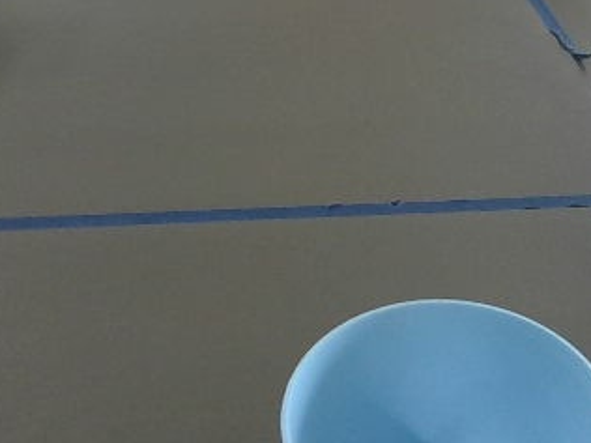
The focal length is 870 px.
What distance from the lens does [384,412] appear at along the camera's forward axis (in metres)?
0.234

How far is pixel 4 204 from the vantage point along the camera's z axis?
16.66 inches

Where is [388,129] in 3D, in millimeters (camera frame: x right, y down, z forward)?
(50, -50, 471)

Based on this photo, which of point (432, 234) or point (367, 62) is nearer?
point (432, 234)

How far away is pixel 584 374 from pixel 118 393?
177 millimetres

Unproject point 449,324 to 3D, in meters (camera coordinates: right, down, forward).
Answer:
(0.040, 0.027, 0.226)

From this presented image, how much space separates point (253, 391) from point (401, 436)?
9.0 cm

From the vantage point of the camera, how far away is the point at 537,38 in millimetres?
568

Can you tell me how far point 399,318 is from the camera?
22.4 centimetres

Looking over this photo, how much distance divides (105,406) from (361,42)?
0.328m

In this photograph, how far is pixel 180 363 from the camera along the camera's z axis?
0.332 meters

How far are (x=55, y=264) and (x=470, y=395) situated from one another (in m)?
0.213

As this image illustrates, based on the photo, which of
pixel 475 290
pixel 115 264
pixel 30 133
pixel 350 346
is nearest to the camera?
pixel 350 346

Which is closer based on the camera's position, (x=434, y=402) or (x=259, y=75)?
(x=434, y=402)

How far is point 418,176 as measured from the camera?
0.431m

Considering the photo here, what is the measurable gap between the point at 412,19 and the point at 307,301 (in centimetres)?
30.7

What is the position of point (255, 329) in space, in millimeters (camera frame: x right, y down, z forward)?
(-15, 42, 345)

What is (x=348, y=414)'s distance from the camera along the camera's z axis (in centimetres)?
22.7

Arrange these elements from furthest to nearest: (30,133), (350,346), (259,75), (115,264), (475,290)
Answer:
(259,75), (30,133), (115,264), (475,290), (350,346)

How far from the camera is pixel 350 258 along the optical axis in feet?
1.243

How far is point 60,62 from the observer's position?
551 mm

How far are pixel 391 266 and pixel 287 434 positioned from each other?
0.611 feet

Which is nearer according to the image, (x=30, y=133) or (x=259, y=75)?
(x=30, y=133)
